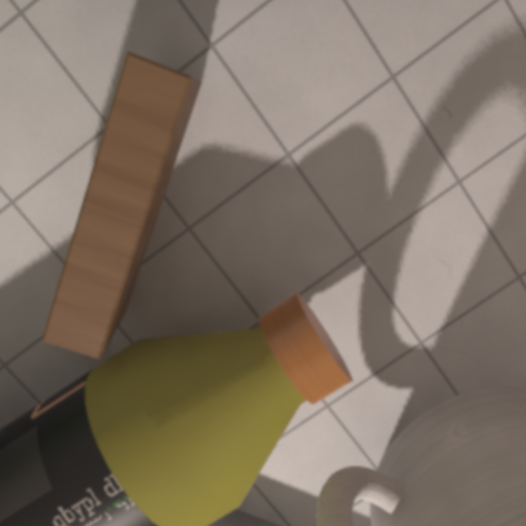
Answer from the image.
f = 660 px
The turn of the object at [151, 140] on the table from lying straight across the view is 70 deg.
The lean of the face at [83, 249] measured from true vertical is 90 deg.
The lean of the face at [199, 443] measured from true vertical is 62 deg.
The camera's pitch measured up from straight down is 14 deg.
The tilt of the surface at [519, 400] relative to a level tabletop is 86 deg.
